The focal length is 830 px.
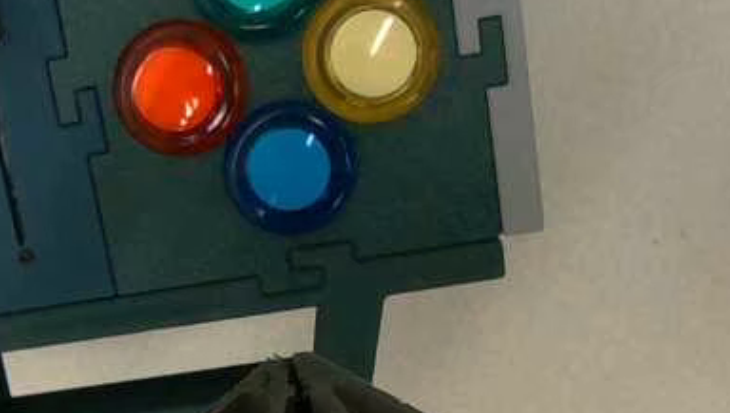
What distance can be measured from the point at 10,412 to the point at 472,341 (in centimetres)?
16.5

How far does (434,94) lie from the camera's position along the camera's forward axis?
208 mm

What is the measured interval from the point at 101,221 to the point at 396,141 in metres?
0.078

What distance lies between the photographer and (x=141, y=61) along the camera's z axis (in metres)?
0.192

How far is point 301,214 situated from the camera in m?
0.203

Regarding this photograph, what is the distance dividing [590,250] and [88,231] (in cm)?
18.2

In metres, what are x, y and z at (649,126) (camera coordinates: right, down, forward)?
(0.096, -0.027, 0.303)

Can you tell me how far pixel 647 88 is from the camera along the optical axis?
0.301 meters

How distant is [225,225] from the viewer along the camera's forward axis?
8.21 inches

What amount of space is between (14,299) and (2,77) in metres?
0.058

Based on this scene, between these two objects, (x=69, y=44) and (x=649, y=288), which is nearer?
(x=69, y=44)

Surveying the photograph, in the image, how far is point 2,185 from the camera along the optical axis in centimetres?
20.1

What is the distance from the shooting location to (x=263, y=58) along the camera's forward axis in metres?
0.203

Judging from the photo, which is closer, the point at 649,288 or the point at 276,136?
the point at 276,136

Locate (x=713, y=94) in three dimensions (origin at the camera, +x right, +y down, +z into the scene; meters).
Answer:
(0.117, -0.038, 0.303)

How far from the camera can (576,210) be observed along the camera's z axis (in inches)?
12.05

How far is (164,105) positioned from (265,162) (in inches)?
1.09

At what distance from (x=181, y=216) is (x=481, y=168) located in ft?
0.250

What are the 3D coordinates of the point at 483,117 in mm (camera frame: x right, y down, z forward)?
(28, -22, 210)

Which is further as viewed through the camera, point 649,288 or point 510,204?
point 649,288

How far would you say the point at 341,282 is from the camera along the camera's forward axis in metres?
0.214
